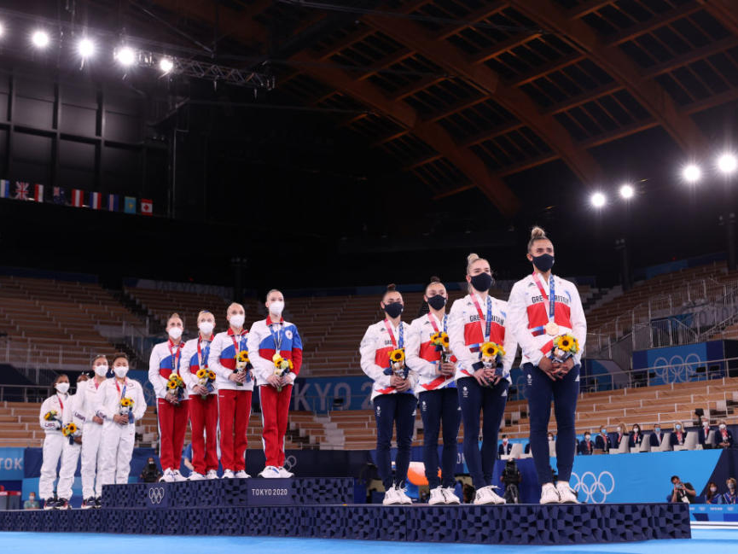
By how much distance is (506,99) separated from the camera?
2896 cm

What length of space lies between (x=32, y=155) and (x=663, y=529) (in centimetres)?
2878

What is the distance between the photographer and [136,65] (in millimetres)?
24072

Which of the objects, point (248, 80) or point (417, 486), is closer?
point (417, 486)

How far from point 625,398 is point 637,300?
8.40m

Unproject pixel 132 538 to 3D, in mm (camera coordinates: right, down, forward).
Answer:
(-2469, 2728, 8739)

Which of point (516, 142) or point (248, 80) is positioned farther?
point (516, 142)

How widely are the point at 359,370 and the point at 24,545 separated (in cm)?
2270

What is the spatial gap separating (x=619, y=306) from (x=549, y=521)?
2704cm

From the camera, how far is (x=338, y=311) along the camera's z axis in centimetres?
3558

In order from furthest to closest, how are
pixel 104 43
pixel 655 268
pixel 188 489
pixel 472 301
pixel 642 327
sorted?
pixel 655 268
pixel 642 327
pixel 104 43
pixel 188 489
pixel 472 301

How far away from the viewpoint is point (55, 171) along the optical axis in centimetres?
3067

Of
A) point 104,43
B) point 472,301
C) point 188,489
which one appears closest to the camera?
point 472,301

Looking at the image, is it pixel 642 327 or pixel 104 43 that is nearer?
pixel 104 43

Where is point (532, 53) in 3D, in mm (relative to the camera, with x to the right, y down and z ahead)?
(5297, -7231, 27286)

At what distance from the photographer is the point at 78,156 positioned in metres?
31.4

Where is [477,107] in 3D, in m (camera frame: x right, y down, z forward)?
(3.96, -6.18, 30.84)

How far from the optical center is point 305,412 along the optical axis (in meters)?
29.4

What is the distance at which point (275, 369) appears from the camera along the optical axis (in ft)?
30.4

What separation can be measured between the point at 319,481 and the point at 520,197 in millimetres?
26204

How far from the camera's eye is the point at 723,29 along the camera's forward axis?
24.3m

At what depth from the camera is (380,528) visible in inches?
284

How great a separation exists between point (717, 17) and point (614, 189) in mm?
8102
